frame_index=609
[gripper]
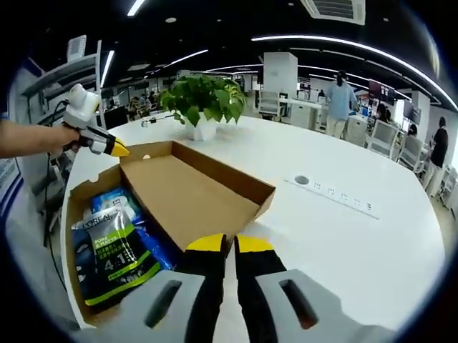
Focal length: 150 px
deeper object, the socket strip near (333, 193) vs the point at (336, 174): The point at (336, 174).
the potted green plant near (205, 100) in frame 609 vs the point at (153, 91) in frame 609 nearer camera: The potted green plant near (205, 100) in frame 609.
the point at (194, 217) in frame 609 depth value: 18 cm.
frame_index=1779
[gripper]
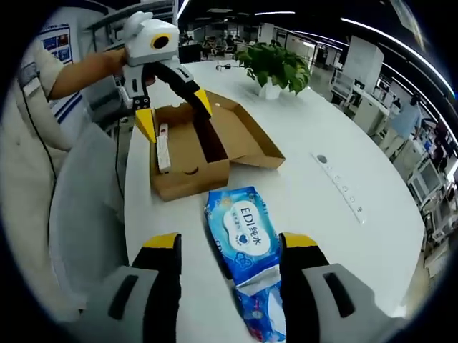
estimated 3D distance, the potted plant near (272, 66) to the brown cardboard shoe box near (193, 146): 49 cm.
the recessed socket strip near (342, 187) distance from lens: 36 cm.
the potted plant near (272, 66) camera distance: 53 cm.
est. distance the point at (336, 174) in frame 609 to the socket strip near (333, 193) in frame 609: 11 cm.
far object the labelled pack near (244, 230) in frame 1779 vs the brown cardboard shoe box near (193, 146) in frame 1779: The brown cardboard shoe box.
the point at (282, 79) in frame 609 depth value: 439 cm.
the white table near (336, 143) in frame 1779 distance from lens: 51 cm.
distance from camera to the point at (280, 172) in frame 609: 41 cm.
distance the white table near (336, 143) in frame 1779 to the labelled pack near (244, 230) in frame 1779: 54 cm.
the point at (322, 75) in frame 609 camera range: 443 cm.
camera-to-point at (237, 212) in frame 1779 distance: 27 cm.
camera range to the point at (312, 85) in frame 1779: 349 cm.
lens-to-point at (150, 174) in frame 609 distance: 27 cm.
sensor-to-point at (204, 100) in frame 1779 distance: 22 cm.
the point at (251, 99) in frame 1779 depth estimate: 68 cm.
